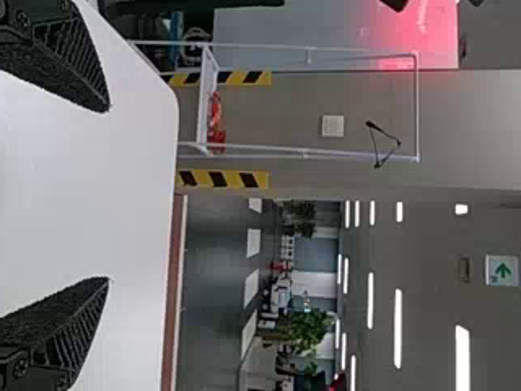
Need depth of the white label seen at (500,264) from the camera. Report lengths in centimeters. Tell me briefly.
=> The z-distance from the camera to the white label seen at (500,264) is 265.6cm.
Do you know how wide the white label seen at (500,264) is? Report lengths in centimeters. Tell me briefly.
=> Width-wise, the white label seen at (500,264) comes in at 23.4cm.
